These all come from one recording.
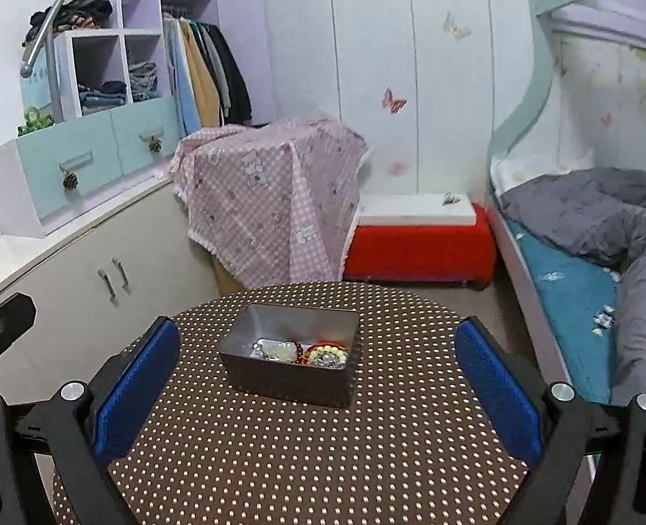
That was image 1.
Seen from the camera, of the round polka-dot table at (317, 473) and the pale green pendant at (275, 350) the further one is the pale green pendant.
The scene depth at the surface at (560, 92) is 126.5 centimeters.
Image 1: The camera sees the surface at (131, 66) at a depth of 98.8 centimeters.
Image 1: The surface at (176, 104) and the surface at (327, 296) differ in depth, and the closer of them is the surface at (327, 296).
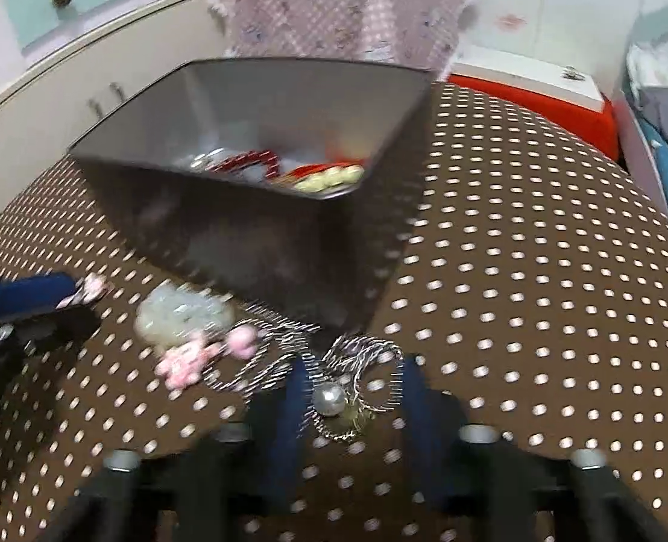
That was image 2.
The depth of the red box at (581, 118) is 95.5 centimeters.
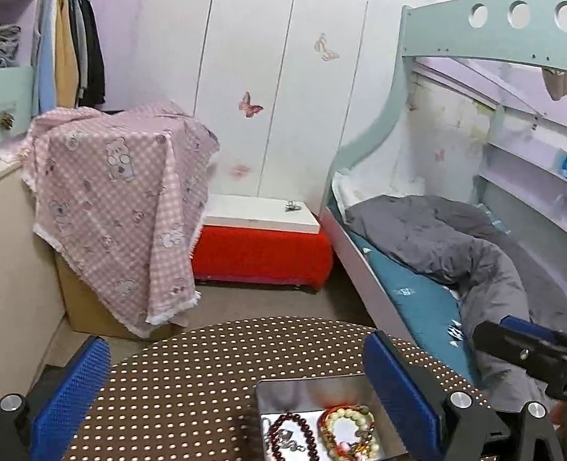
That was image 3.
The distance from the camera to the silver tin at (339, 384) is 26.9 centimeters.
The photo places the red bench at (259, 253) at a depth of 146.1 centimeters.
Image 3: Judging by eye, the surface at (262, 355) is 35.3 centimeters from the camera.
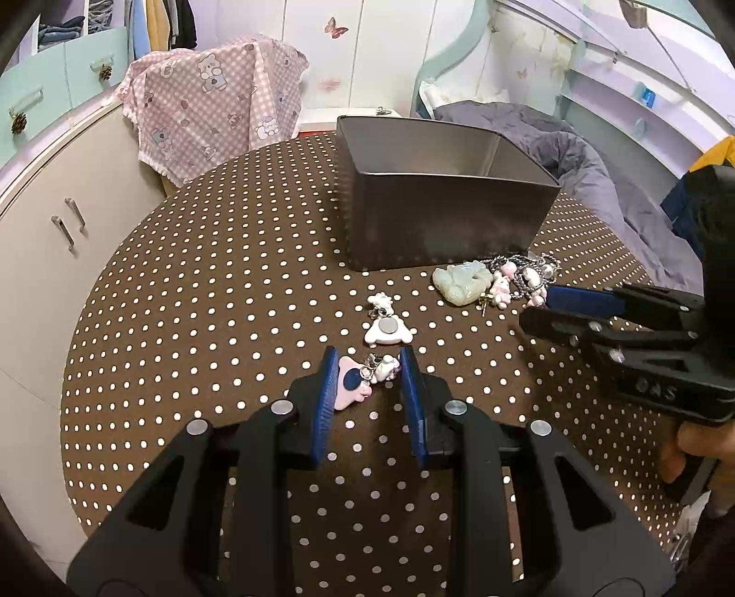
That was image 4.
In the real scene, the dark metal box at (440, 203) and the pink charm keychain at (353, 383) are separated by 10.2 centimeters, point to point.
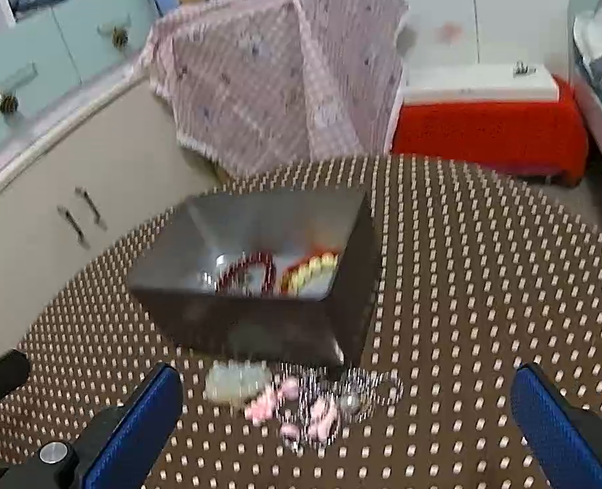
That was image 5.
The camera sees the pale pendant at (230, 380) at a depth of 24.1 centimeters.
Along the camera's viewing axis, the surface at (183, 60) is 102.7 centimeters out.
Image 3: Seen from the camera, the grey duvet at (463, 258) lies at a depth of 106.9 centimeters.
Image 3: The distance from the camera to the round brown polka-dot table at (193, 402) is 27.3 centimeters.
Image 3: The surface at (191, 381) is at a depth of 29.4 centimeters.
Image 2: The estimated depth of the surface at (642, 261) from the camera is 14.3 centimeters.
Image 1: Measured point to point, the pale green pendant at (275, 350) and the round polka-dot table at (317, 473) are 17.7 centimeters apart.
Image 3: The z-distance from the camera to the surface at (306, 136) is 161.7 centimeters.
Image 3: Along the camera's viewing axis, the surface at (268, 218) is 147.5 centimeters out.
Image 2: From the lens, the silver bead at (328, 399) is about 11.7 centimeters away.
